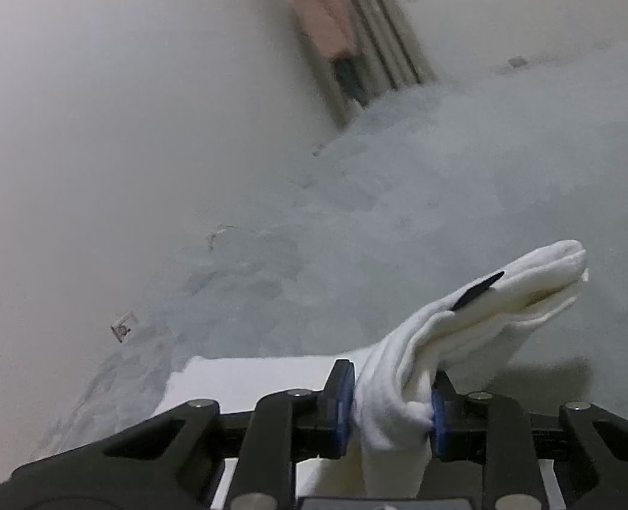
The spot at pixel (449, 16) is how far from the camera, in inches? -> 84.5 inches
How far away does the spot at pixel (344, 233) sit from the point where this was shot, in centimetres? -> 56.2 centimetres
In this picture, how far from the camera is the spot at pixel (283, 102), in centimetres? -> 217.8 centimetres
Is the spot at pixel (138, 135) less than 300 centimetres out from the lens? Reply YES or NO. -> YES
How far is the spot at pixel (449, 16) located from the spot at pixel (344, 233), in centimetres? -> 215.9 centimetres
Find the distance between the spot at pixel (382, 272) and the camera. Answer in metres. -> 0.422 metres
